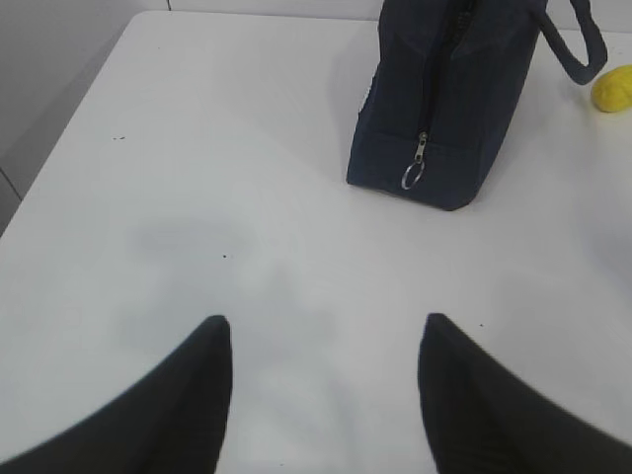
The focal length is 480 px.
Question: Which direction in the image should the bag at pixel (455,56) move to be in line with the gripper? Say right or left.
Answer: left

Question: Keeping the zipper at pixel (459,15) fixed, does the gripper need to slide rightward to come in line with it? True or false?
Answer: true

